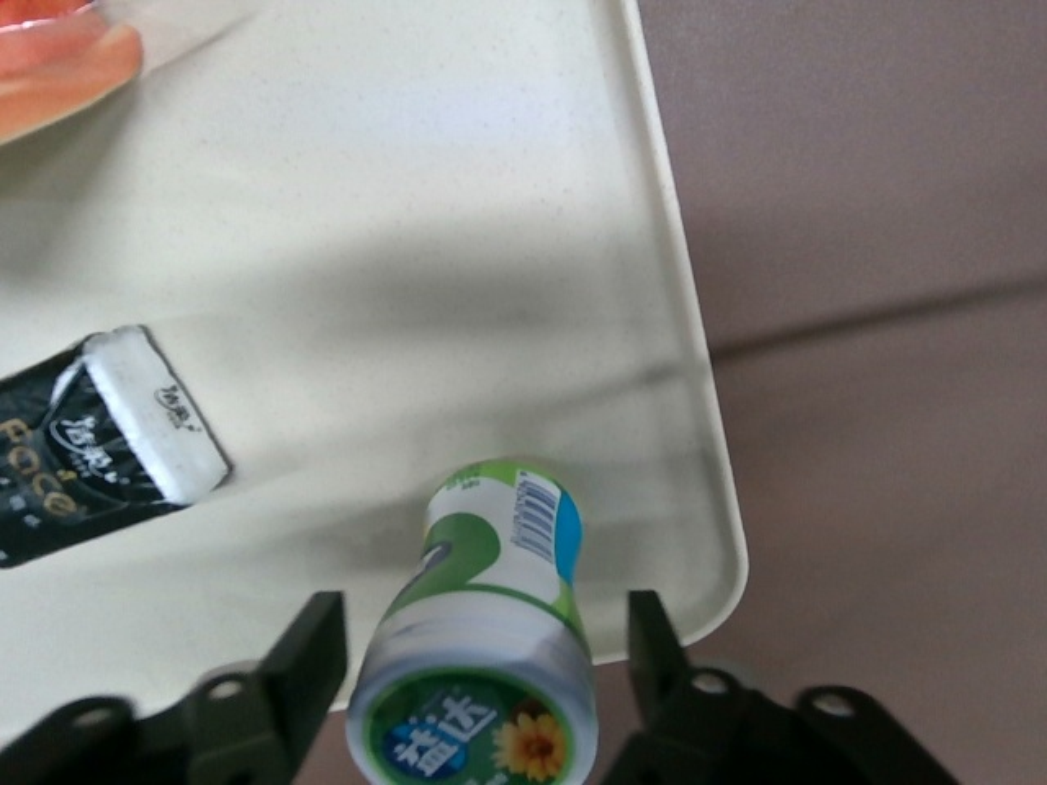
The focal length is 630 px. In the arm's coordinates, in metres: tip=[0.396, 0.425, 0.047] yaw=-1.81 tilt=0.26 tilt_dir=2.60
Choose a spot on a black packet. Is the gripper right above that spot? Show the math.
Black packet: at (98, 440)
Going straight down, the gripper lands at: (491, 609)
Gap right in the image ~ -0.114 m
Gap up in the image ~ 0.032 m
Image right, in the arm's axes = (cos(yaw), sin(yaw)) = (cos(-1.81), sin(-1.81)) = (-0.237, -0.972)
Image up, in the arm's axes = (-sin(yaw), cos(yaw)) = (0.972, -0.237)
Move = gap right * image right + gap up * image up = -0.114 * (-0.237, -0.972) + 0.032 * (0.972, -0.237) = (0.058, 0.103) m
New position = tip + move = (0.396, 0.425) + (0.058, 0.103) = (0.454, 0.528) m
Distance to move = sqrt(0.058**2 + 0.103**2) = 0.118 m
Lined up (within 0.02 m)? 0.118 >= 0.02, so no
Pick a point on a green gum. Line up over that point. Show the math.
Green gum: at (481, 638)
Going straight down, the gripper lands at: (491, 609)
Gap right in the image ~ 0.003 m
Gap up in the image ~ 0.015 m, after correcting for the viewing angle (in raw pixels, the point is below the landing spot)
Image right, in the arm's axes = (cos(yaw), sin(yaw)) = (cos(-1.81), sin(-1.81)) = (-0.237, -0.972)
Image up, in the arm's axes = (-sin(yaw), cos(yaw)) = (0.972, -0.237)
Move = gap right * image right + gap up * image up = 0.003 * (-0.237, -0.972) + 0.015 * (0.972, -0.237) = (0.014, -0.006) m
New position = tip + move = (0.396, 0.425) + (0.014, -0.006) = (0.410, 0.419) m
Distance to move = sqrt(0.014**2 + (-0.006)**2) = 0.015 m
Lined up to begin with (within 0.02 m)? 0.015 < 0.02, so yes
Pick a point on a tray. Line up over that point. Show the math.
Tray: at (409, 213)
Going straight down, the gripper lands at: (491, 609)
Gap right in the image ~ -0.026 m
Gap up in the image ~ 0.089 m
Image right, in the arm's axes = (cos(yaw), sin(yaw)) = (cos(-1.81), sin(-1.81)) = (-0.237, -0.972)
Image up, in the arm's axes = (-sin(yaw), cos(yaw)) = (0.972, -0.237)
Move = gap right * image right + gap up * image up = -0.026 * (-0.237, -0.972) + 0.089 * (0.972, -0.237) = (0.093, 0.004) m
New position = tip + move = (0.396, 0.425) + (0.093, 0.004) = (0.489, 0.429) m
Distance to move = sqrt(0.093**2 + 0.004**2) = 0.093 m
Lined up to begin with (within 0.02 m)? 0.093 >= 0.02, so no
